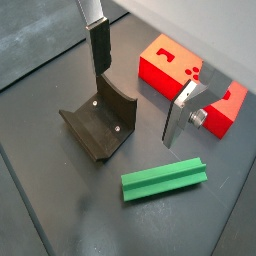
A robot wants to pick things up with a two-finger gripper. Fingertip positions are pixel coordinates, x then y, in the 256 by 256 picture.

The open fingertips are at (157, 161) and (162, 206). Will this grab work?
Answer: Yes

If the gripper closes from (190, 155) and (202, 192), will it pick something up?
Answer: No

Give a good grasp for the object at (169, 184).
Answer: [[158, 163], [168, 202]]

